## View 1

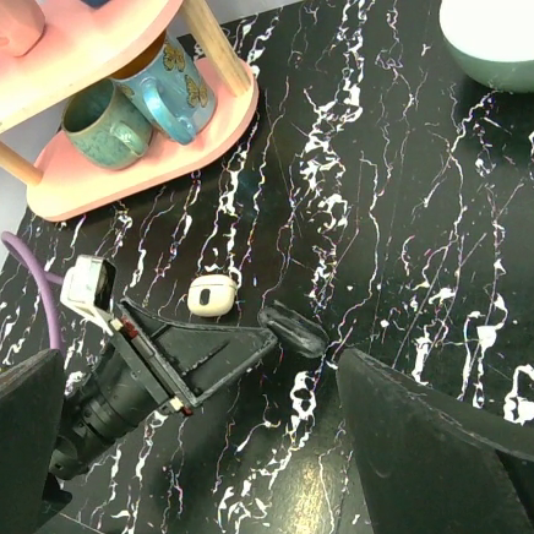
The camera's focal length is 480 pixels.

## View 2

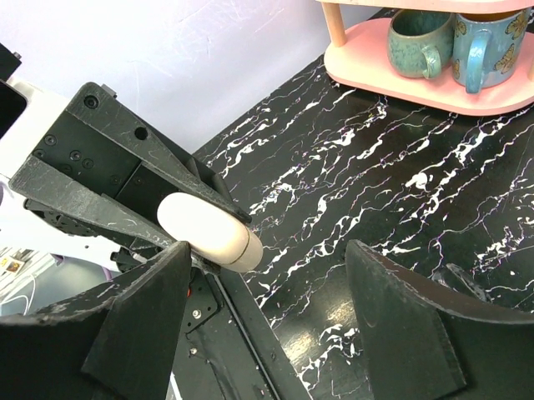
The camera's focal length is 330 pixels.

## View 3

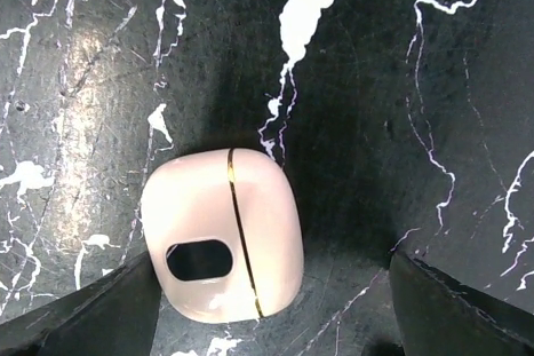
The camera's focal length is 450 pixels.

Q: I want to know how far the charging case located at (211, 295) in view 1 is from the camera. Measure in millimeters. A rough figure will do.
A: 507 mm
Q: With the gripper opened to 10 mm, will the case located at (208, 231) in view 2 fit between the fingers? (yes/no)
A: No
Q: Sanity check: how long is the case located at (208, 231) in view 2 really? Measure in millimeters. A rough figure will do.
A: 56 mm
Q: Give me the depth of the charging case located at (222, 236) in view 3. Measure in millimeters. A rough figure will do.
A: 122 mm
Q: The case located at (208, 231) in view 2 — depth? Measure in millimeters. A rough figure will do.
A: 149 mm
